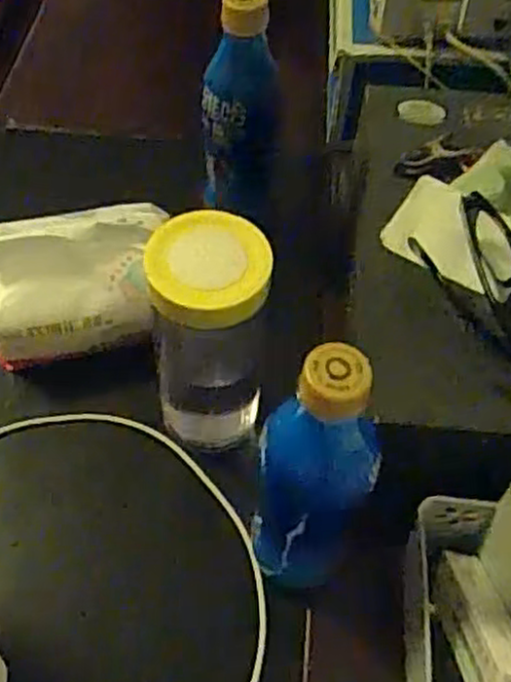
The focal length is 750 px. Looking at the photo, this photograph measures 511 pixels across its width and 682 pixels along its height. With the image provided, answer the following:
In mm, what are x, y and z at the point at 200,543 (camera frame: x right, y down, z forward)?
(-41, 149, 555)

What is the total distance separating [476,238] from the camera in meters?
0.500

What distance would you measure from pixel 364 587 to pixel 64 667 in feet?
0.714

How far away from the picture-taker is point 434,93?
59.6cm

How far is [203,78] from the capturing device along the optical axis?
0.537 metres

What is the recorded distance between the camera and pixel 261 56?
510 mm

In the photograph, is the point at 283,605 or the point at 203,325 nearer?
the point at 203,325

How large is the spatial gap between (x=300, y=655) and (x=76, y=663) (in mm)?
164

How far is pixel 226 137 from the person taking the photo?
58.6cm

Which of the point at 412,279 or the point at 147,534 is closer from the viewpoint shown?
the point at 412,279

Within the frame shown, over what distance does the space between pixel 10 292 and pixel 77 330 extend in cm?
5.5

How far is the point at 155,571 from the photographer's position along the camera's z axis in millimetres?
547

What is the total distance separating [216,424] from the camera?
52.8 cm

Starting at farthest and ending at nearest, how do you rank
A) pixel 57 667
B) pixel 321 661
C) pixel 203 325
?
pixel 57 667, pixel 321 661, pixel 203 325

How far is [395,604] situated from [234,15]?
390 mm

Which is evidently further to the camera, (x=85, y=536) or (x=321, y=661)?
(x=85, y=536)

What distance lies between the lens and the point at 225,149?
0.597 m

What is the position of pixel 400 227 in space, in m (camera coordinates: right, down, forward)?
(0.096, -0.076, 0.504)

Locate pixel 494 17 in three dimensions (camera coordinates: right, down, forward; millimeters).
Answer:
(198, -269, 630)

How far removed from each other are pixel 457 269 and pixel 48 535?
0.344 m

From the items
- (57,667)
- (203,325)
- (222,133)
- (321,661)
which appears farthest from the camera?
(222,133)

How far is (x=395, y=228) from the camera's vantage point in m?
0.505

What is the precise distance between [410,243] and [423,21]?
250 mm
